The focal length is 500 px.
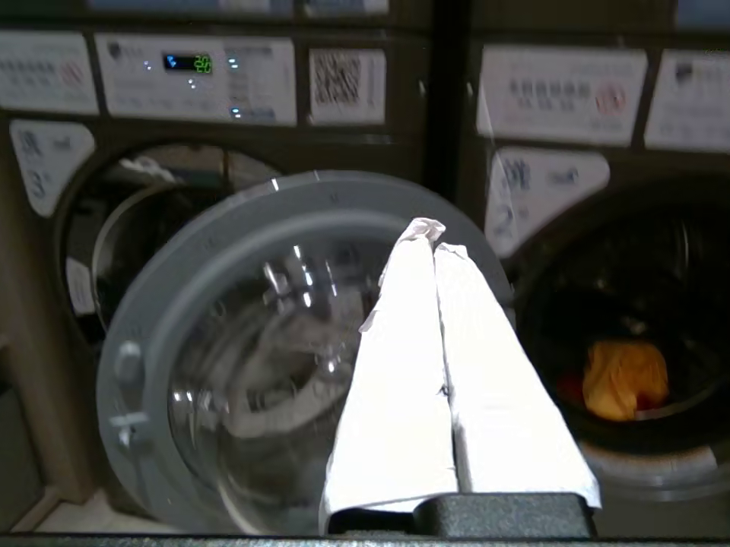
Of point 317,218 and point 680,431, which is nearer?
point 317,218

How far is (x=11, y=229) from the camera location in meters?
0.927

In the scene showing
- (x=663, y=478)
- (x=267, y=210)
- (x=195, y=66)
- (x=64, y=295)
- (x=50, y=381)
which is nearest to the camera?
(x=267, y=210)

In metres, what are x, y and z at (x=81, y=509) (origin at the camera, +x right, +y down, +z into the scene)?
(-0.695, 0.582, 1.238)

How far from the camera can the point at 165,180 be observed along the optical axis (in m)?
0.810

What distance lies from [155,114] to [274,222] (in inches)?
13.18

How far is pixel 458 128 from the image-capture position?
2.336 feet

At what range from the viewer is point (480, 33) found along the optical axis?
616mm

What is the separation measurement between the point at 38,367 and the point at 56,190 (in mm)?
427

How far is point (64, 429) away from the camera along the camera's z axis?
1.125 metres

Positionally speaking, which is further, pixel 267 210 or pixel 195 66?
pixel 195 66

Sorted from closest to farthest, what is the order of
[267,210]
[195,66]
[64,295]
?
[267,210]
[195,66]
[64,295]

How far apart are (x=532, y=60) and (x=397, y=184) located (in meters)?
0.244

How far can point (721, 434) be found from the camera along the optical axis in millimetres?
823

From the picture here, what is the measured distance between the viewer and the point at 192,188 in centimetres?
81.0

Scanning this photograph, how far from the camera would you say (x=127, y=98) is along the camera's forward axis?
750 millimetres

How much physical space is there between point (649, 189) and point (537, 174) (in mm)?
145

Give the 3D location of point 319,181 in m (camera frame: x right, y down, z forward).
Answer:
(-0.049, -0.100, 0.554)

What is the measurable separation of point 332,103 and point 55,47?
0.415 m

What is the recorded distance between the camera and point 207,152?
2.523 feet

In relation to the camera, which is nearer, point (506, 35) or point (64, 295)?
point (506, 35)

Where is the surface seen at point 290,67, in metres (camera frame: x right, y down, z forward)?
(-0.102, -0.283, 0.691)

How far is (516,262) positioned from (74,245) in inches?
29.60
